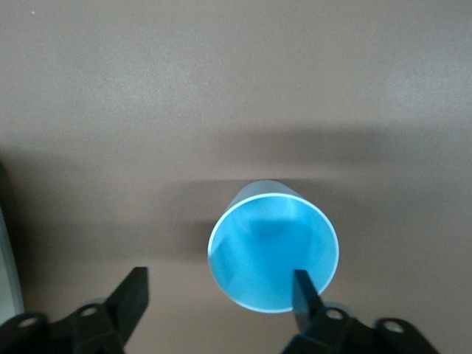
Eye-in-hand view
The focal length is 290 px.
the sky blue cup at pixel (273, 251) offset from the jaw tips along pointing direction - 0.07 meters
the sky blue cup at pixel (273, 251) left/right of gripper - Right
